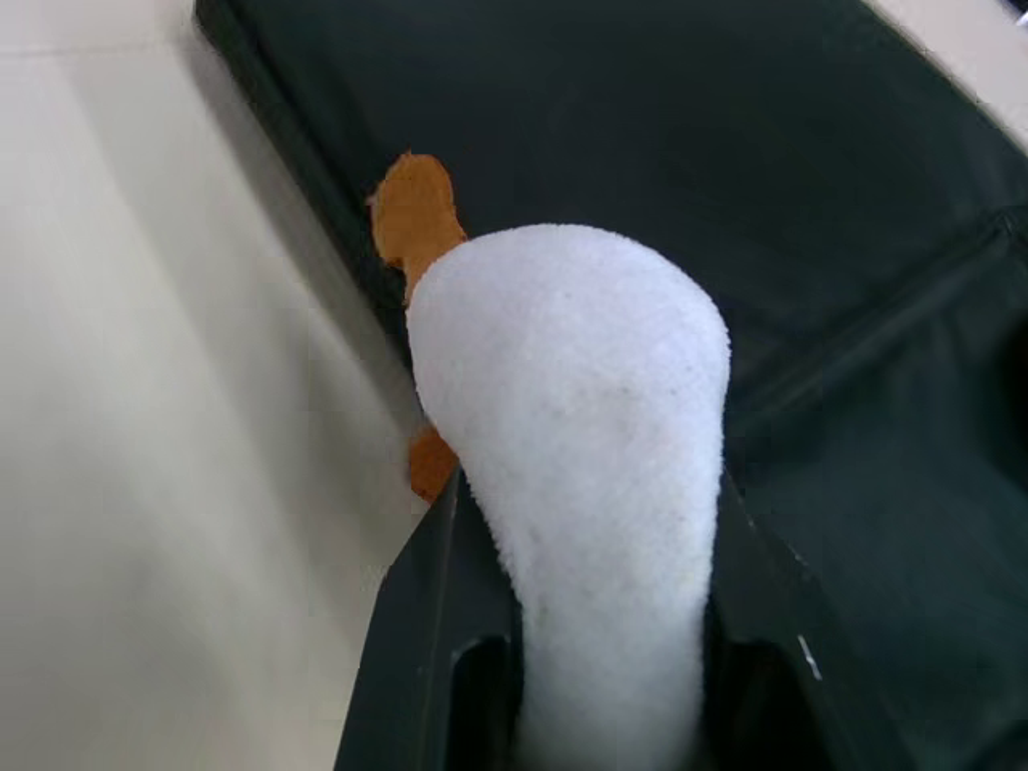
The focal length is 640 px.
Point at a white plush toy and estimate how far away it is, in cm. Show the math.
Pixel: (569, 352)
Opposite edges: (476, 497), (722, 432)
Apparent size = sqrt((722 - 476)**2 + (497 - 432)**2) = 254 px
Physical size ~ 2.6 cm
Distance from the camera = focal length * physical size / apparent size = 640 * 2.6 / 254 = 6.6 cm
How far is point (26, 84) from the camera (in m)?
0.182
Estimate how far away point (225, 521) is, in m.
0.137
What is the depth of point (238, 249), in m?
0.174
